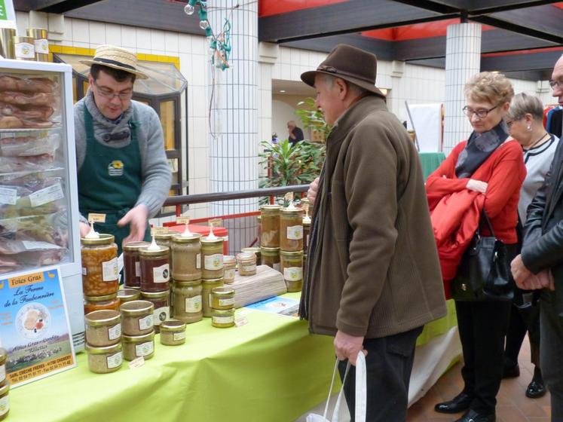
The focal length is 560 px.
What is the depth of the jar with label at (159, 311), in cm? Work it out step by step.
Edges: (156, 292), (156, 332)
Physical size: about 15.1 cm
Apparent size = 332 - 292 = 40 px
Depth = focal length * physical size / apparent size = 560 * 15.1 / 40 = 211.4 cm
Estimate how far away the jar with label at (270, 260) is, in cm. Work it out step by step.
Edges: (278, 247), (278, 270)
Physical size: about 11.4 cm
Apparent size = 270 - 247 = 23 px
Depth = focal length * physical size / apparent size = 560 * 11.4 / 23 = 277.6 cm
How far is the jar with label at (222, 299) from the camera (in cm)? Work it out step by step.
Edges: (210, 297), (234, 297)
Physical size: about 9.4 cm
Apparent size = 234 - 210 = 24 px
Depth = focal length * physical size / apparent size = 560 * 9.4 / 24 = 219.3 cm
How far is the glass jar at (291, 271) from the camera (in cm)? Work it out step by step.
Edges: (291, 251), (291, 292)
Physical size: about 19.4 cm
Apparent size = 292 - 251 = 41 px
Depth = focal length * physical size / apparent size = 560 * 19.4 / 41 = 265.0 cm
